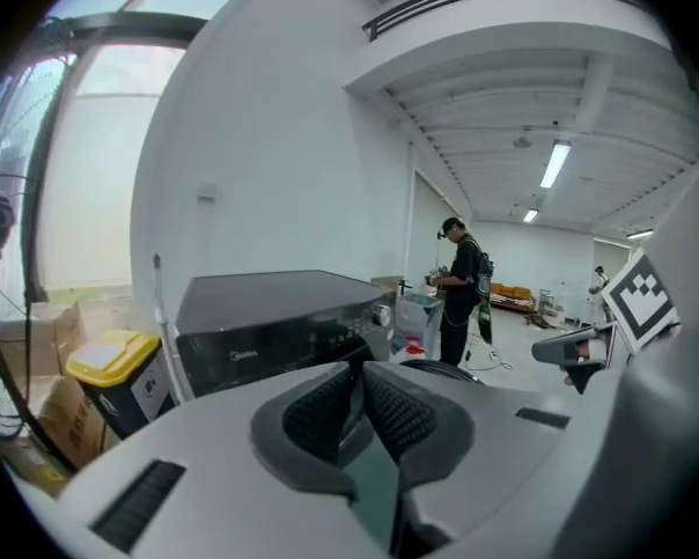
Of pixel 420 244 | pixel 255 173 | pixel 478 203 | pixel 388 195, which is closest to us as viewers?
pixel 255 173

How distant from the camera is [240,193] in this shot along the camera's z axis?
78.3 centimetres

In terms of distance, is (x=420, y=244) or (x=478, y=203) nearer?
(x=420, y=244)

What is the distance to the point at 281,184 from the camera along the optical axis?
0.928m

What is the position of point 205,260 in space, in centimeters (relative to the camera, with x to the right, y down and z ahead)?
(-72.1, -9.2, 72.9)

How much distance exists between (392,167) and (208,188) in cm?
170.2

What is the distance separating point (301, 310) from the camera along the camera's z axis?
347mm

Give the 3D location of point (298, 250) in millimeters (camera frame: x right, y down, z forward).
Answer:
(-335, -188, 1098)

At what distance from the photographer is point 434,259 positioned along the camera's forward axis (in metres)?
3.347

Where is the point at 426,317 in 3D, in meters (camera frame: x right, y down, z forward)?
(0.709, 0.355, 1.505)

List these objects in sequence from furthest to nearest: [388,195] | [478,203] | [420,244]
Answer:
1. [478,203]
2. [420,244]
3. [388,195]

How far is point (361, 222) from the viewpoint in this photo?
57.70 inches

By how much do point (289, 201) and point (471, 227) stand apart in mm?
6102

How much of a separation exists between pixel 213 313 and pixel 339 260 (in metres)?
1.117

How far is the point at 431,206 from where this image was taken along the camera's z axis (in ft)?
9.375

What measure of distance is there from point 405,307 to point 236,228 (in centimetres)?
153.2

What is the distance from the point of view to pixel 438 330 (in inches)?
72.01

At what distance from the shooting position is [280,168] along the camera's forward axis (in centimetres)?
89.8

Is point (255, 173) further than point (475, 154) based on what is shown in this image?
No

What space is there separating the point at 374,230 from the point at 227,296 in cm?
143.2

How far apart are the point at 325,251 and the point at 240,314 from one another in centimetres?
99.7

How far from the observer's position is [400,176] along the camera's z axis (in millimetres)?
1784

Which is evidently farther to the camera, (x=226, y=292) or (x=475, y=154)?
(x=475, y=154)
